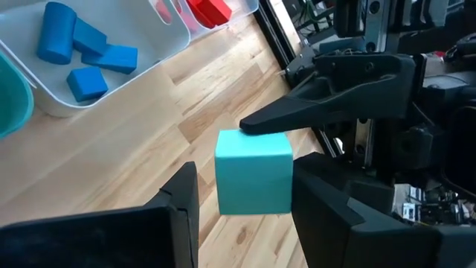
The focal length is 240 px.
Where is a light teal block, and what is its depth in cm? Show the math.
Pixel: (253, 157)
Edge pixels: (253, 135), (253, 214)
Size in the image = 214 - 135 = 79 px
Physical size ~ 3.6 cm
Depth = focal length * physical size / size in the image = 240 * 3.6 / 79 = 10.9 cm
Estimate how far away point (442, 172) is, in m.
0.15
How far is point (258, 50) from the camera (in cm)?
60.2
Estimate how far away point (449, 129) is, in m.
0.14
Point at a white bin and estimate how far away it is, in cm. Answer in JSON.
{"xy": [126, 18], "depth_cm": 35.6}
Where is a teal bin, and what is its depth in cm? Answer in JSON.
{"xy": [17, 104], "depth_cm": 21.5}
